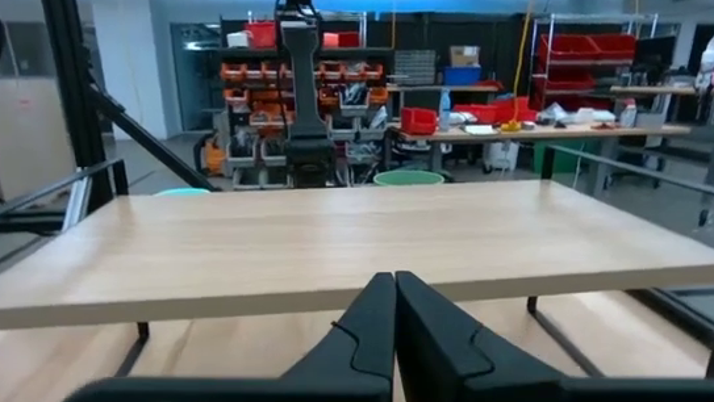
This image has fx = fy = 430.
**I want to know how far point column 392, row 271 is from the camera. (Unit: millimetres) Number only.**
226

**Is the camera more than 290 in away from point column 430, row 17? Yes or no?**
No

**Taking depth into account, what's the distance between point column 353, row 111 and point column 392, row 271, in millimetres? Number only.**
2087

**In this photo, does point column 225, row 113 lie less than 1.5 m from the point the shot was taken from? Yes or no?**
No

